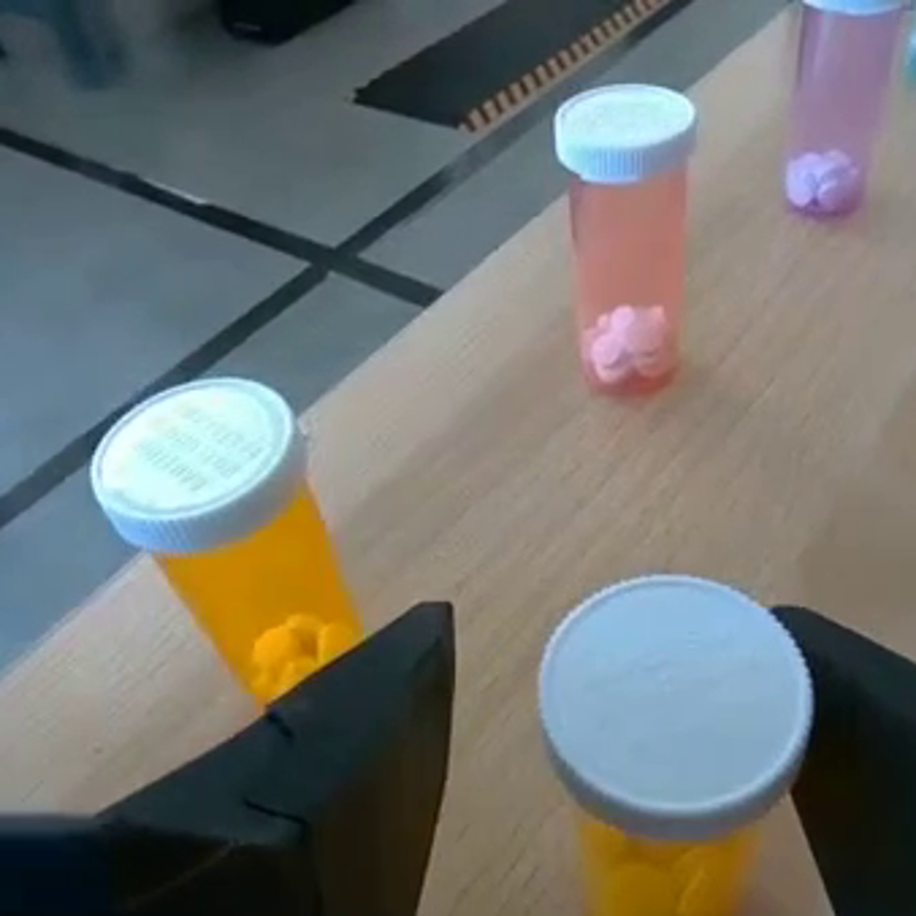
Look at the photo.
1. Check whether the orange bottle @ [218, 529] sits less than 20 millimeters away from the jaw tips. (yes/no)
No.
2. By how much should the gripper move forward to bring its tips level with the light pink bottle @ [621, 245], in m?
Roughly 0.088 meters.
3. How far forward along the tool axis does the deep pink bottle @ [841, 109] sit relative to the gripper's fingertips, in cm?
Roughly 15.1 centimeters.
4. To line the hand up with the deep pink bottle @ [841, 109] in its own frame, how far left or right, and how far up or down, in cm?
Right: 6.6 centimeters, up: 7.2 centimeters.
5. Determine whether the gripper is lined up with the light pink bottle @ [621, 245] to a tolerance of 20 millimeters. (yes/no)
No.
